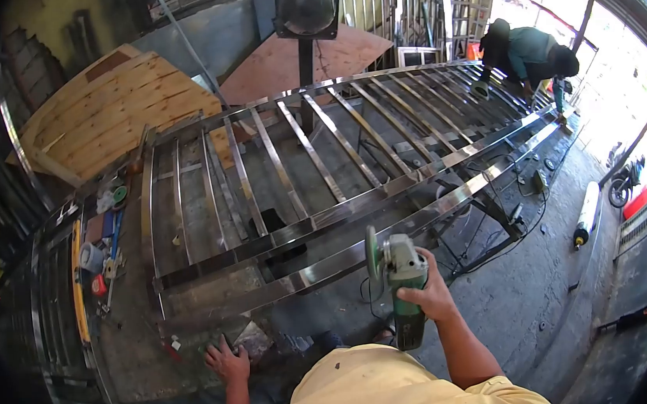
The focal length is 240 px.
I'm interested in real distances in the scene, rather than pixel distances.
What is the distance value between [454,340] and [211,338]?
1.964 feet

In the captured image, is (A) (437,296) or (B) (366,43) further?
(B) (366,43)

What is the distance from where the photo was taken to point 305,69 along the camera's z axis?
4.512 ft

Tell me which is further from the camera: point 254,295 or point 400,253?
point 254,295

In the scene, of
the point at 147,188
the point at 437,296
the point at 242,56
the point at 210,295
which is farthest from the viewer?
the point at 242,56

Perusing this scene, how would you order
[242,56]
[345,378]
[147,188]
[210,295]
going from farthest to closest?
1. [242,56]
2. [147,188]
3. [210,295]
4. [345,378]

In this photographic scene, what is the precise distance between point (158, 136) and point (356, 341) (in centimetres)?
141.9

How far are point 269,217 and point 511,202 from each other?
1201 millimetres

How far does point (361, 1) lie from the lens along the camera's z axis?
1485mm

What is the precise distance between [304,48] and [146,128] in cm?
102.4

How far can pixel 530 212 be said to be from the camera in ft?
2.605

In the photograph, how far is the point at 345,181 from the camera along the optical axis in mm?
1654

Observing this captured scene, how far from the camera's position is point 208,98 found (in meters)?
1.517

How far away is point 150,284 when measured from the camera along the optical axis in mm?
553

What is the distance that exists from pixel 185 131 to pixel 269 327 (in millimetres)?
954

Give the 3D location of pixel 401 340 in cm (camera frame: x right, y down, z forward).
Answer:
(15.5, 28.3, 41.0)

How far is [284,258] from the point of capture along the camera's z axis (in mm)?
1183

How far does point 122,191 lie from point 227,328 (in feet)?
2.466

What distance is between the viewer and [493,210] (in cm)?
85.2

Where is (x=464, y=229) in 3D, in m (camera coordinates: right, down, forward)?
(0.976, 0.209, 1.458)

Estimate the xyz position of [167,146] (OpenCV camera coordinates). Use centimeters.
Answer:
(-72.0, -24.2, 91.4)

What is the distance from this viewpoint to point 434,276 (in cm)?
39.2

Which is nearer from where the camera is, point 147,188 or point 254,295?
point 254,295
